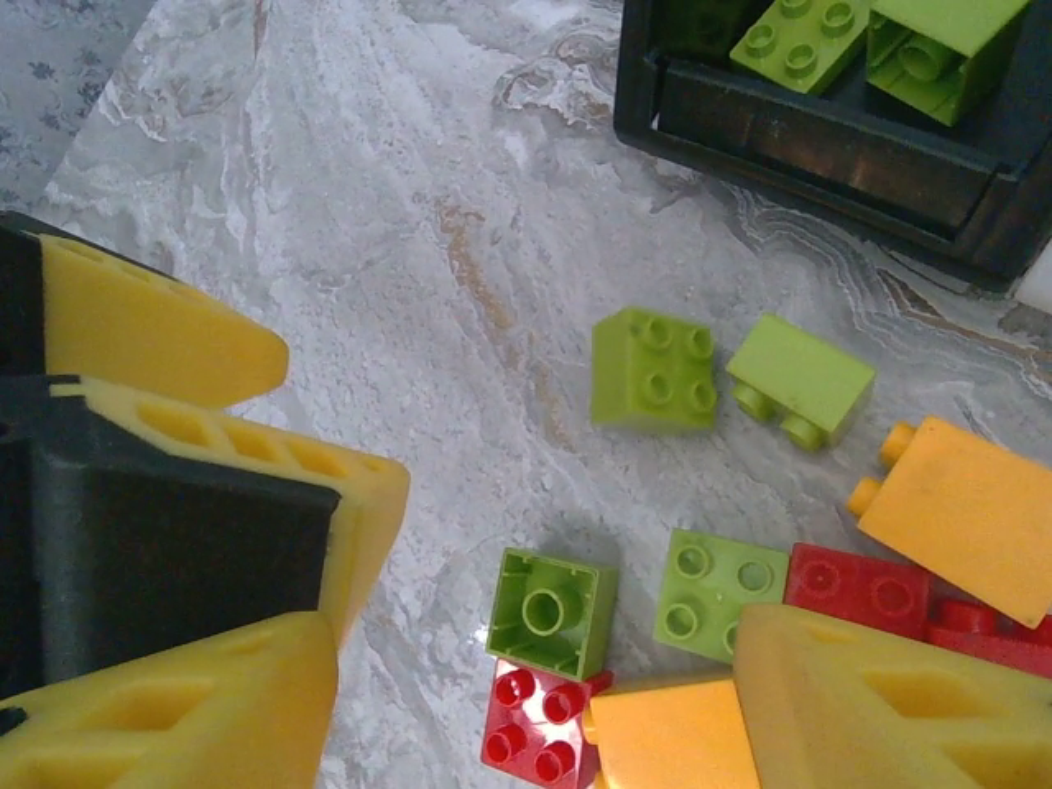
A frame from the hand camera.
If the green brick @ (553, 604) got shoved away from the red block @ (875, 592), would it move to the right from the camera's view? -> no
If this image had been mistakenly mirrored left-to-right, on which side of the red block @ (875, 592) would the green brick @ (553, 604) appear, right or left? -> right
